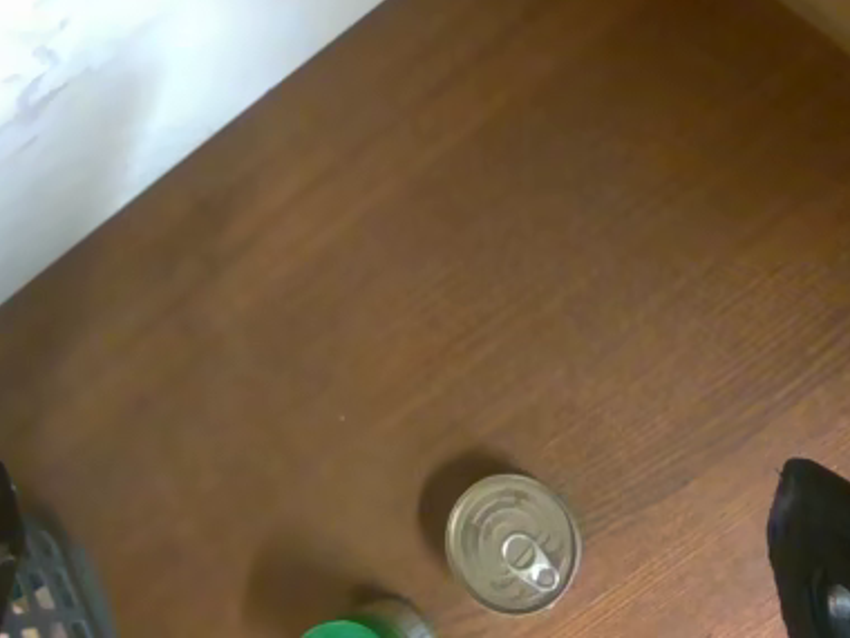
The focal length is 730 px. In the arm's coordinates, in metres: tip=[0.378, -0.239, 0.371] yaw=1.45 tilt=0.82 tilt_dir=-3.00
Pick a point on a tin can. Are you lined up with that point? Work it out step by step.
Tin can: pixel (513, 538)
Going straight down, the gripper lands at: (576, 503)
Offset right in the image ≈ -0.034 m
Offset up in the image ≈ -0.018 m
Image right, in the arm's axes = (cos(yaw), sin(yaw)) = (cos(1.45), sin(1.45)) = (0.121, 0.993)
Image up, in the arm's axes = (-sin(yaw), cos(yaw)) = (-0.993, 0.121)
Move = offset right × image right + offset up × image up = -0.034 × (0.121, 0.993) + (-0.018) × (-0.993, 0.121) = (0.014, -0.036) m
Target = tip + move = (0.378, -0.239) + (0.014, -0.036) = (0.392, -0.275) m
Distance to move = √(0.014² + (-0.036)²) = 0.039 m
Lined up (within 0.02 m)? 0.039 ≥ 0.02, so no
